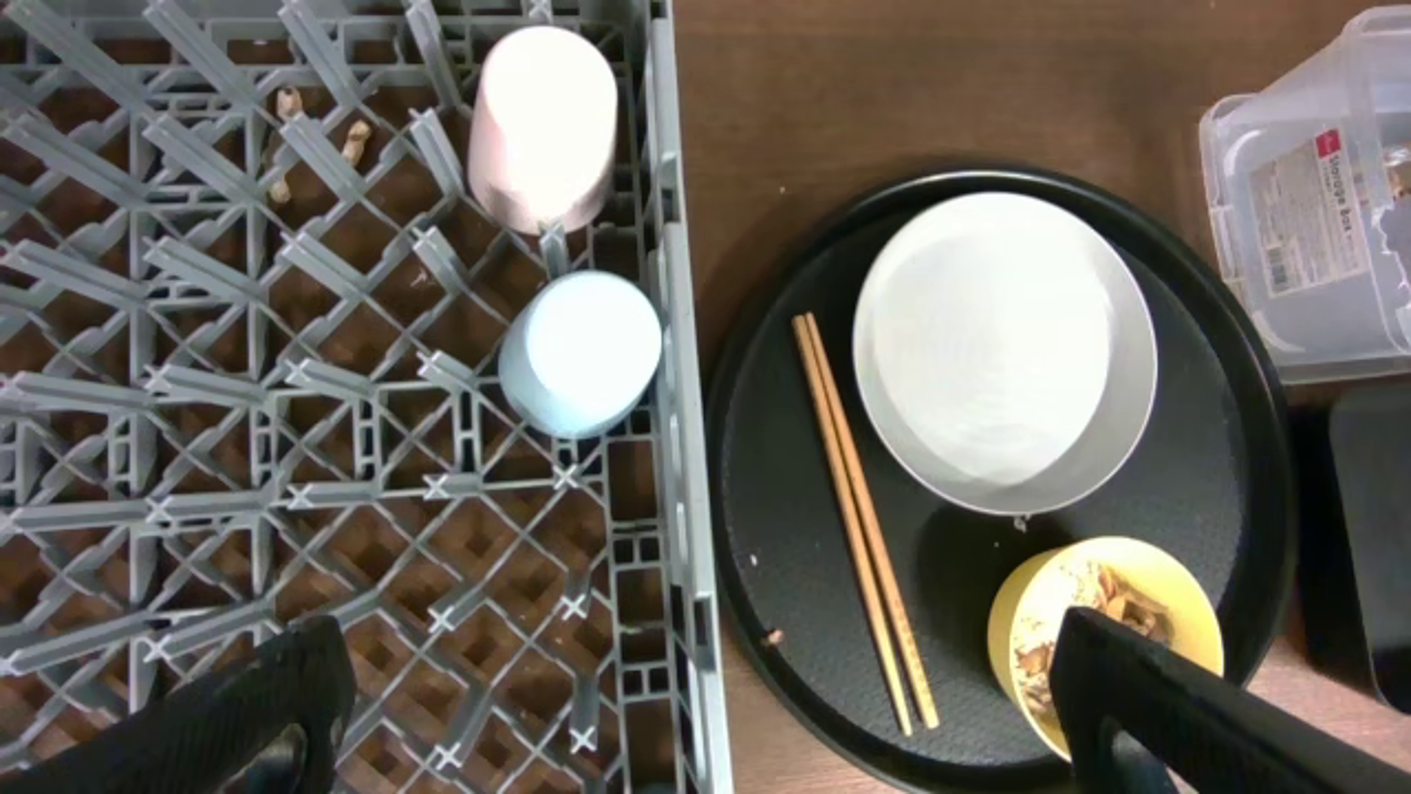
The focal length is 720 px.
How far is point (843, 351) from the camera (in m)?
0.414
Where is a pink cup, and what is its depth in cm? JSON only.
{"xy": [543, 126], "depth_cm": 30.4}
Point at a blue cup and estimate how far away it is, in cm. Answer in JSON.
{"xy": [578, 351], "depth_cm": 29.2}
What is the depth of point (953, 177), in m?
0.415
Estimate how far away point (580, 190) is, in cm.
34.0
